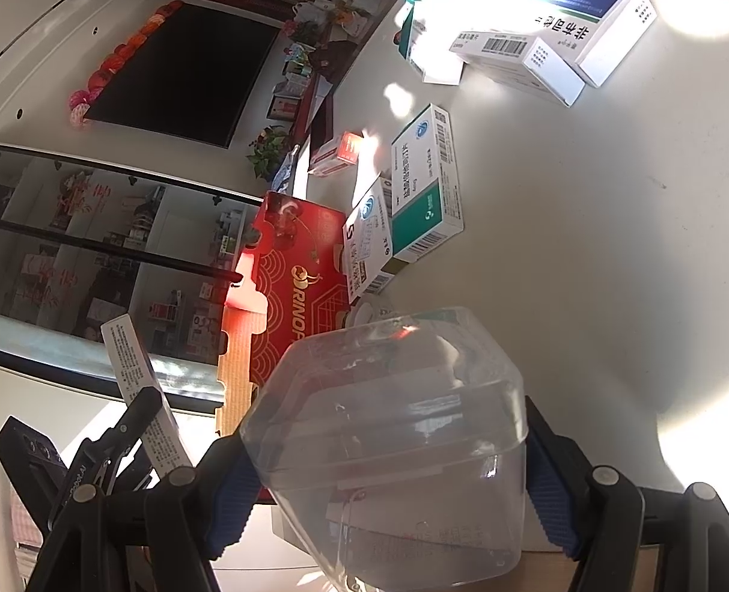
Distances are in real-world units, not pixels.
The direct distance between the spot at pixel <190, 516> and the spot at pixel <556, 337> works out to 147 millimeters.
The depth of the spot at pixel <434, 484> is 81 millimeters.
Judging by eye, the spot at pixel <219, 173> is 2006 millimeters from the camera.
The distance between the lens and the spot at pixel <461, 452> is 78 millimeters.
